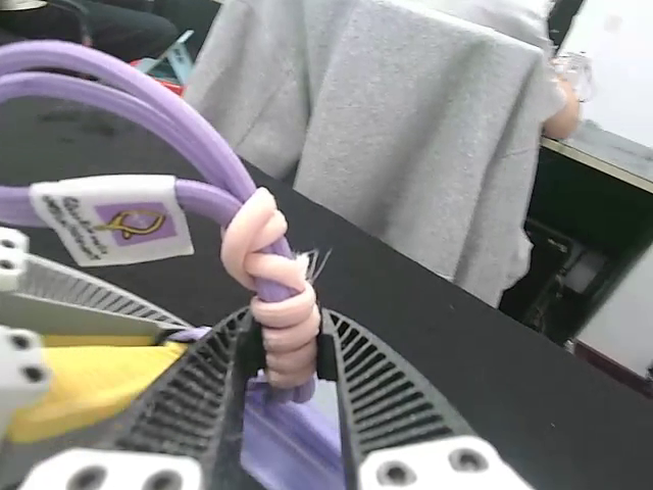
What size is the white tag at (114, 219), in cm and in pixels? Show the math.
True span: about 3.0 cm
Opposite edges: (50, 226), (181, 212)
Apparent span = sqrt((181 - 50)^2 + (226 - 212)^2) = 132 px
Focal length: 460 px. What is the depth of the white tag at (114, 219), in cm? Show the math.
Depth = focal length * true span / apparent span = 460 * 3.0 / 132 = 10.5 cm
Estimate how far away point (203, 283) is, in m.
0.358
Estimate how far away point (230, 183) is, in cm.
10.7
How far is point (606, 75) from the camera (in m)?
1.535
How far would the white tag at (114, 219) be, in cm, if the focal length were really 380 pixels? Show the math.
Depth = focal length * true span / apparent span = 380 * 3.0 / 132 = 8.6 cm
